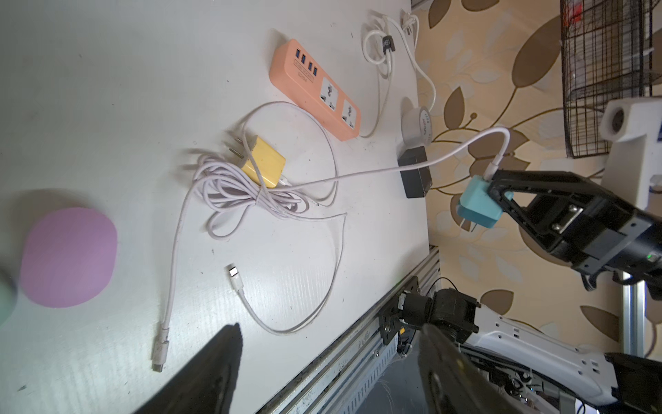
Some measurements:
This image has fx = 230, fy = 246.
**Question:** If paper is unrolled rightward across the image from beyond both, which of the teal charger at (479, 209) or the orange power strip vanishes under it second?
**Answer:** the teal charger

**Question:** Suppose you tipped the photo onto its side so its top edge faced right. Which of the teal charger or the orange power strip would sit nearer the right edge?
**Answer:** the orange power strip

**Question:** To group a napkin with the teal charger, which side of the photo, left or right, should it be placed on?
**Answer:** right

